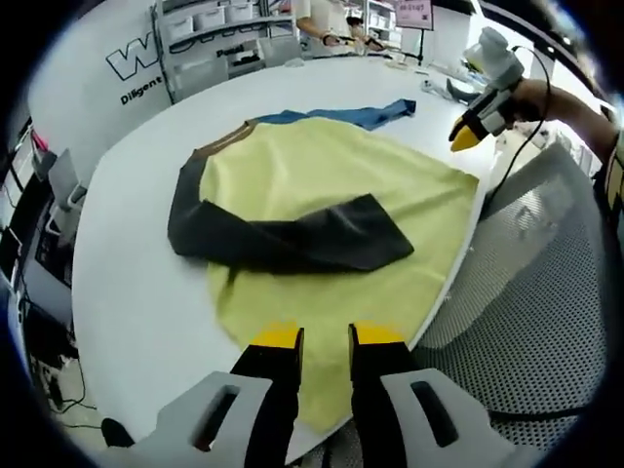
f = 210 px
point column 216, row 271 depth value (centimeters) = 17.9
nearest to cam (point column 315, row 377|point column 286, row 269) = point column 315, row 377
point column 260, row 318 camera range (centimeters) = 16.0
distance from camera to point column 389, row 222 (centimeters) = 20.8
